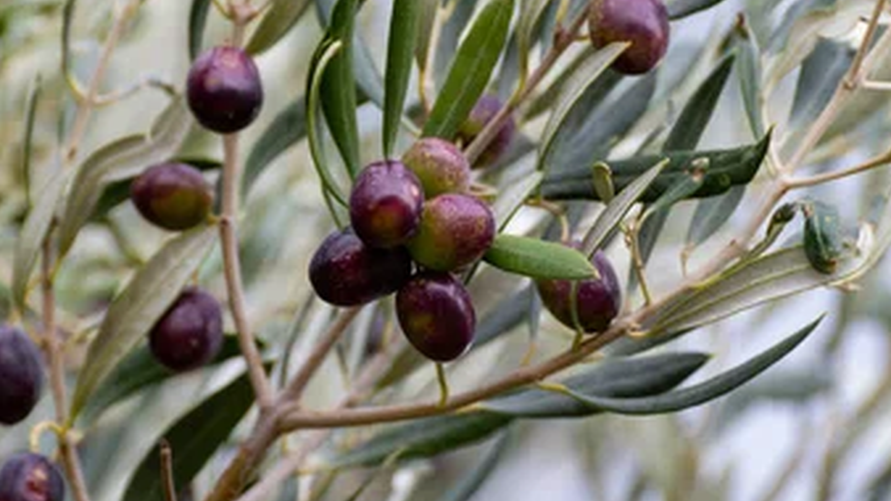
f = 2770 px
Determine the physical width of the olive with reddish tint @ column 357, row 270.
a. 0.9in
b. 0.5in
b. 0.5in
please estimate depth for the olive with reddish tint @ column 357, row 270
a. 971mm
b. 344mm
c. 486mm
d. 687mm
c. 486mm
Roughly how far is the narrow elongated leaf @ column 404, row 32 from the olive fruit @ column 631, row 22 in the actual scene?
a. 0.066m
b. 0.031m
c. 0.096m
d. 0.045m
d. 0.045m
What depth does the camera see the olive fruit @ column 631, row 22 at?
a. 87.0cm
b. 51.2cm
b. 51.2cm
